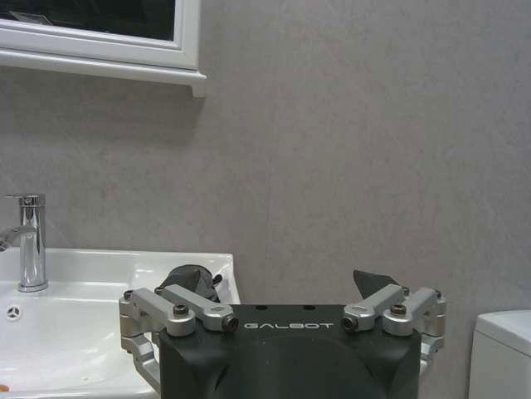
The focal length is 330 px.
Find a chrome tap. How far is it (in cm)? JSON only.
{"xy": [30, 230], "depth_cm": 61.4}
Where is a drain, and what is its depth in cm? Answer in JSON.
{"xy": [13, 313], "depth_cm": 58.5}
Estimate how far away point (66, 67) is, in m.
0.61
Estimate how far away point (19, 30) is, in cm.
58.6
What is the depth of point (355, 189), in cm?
82.5
